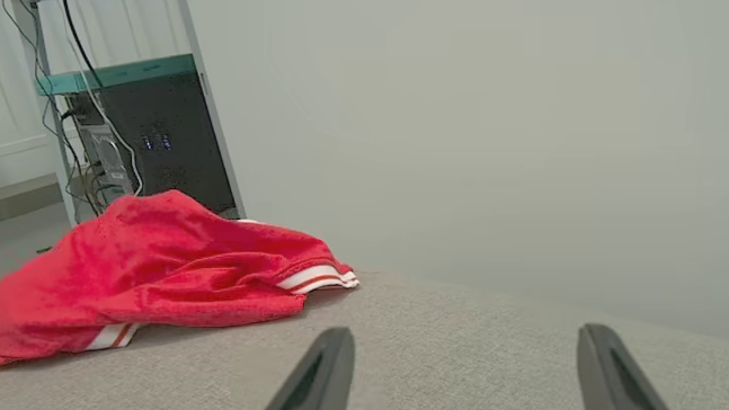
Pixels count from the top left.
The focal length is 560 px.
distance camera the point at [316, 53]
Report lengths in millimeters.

That's 837 millimeters.

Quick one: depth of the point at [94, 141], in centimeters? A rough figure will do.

Around 189 centimeters.

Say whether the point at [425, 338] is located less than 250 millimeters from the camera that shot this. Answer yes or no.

No.

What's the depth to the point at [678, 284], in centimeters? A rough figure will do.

57 centimeters.

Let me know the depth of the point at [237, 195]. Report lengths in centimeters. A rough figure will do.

Looks like 110 centimeters.

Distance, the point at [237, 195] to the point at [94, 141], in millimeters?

roughly 994 millimeters

